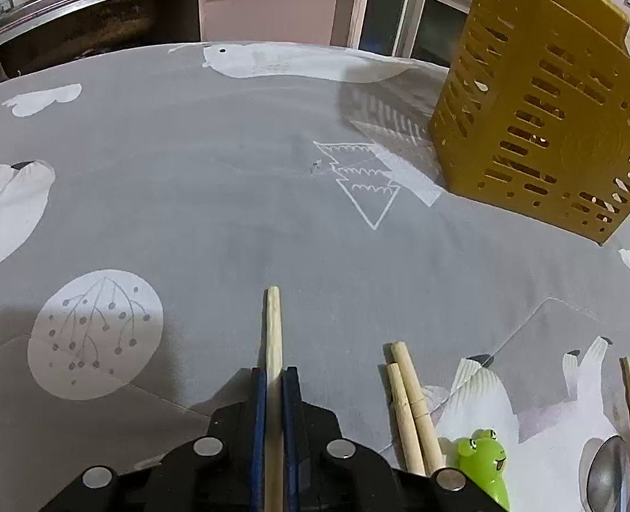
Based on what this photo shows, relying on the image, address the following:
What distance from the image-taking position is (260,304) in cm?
13.6

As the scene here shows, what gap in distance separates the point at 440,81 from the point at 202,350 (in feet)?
0.92

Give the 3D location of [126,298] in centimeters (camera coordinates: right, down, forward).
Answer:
(-7.5, 1.6, 12.7)

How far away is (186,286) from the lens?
5.32 inches

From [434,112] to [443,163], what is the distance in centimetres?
5.1

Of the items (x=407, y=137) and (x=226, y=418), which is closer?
(x=226, y=418)

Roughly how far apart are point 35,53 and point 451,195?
93.0 centimetres

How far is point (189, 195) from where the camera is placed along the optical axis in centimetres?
16.3

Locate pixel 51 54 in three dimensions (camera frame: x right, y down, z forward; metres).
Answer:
(-0.605, -0.517, 0.577)

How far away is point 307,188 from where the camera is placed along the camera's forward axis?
0.18 metres

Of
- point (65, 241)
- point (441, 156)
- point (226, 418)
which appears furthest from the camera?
point (441, 156)

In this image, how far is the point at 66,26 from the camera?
1.809ft

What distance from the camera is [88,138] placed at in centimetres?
18.1

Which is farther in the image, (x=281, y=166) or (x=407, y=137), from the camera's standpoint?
(x=407, y=137)

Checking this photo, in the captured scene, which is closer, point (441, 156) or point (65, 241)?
point (65, 241)

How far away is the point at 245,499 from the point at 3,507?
0.362 feet

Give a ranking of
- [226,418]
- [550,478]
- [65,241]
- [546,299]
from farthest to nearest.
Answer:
[546,299], [65,241], [550,478], [226,418]

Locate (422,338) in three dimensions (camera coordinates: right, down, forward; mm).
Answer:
(45, 33, 139)

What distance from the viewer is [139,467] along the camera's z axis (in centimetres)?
9.2

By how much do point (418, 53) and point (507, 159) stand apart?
1.45 m

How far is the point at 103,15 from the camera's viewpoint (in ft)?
1.98

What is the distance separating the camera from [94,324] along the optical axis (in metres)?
0.12

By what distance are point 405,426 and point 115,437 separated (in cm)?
10.3
